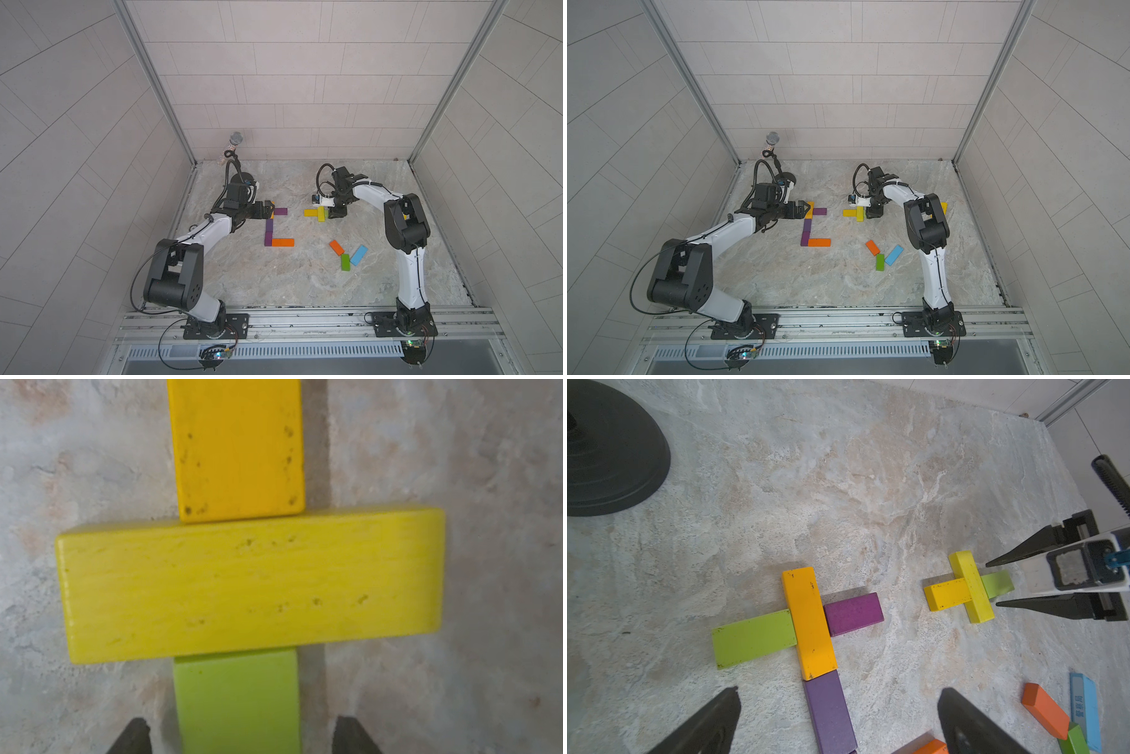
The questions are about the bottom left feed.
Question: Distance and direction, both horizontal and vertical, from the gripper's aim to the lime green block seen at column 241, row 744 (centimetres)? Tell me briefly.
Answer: Move the gripper 0.1cm left and 0.2cm down.

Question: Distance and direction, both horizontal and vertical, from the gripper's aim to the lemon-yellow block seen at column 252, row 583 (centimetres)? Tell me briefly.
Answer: Move the gripper 0.2cm right and 3.5cm up.

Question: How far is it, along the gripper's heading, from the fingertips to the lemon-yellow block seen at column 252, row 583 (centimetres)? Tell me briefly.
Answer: Close to 1.2cm.

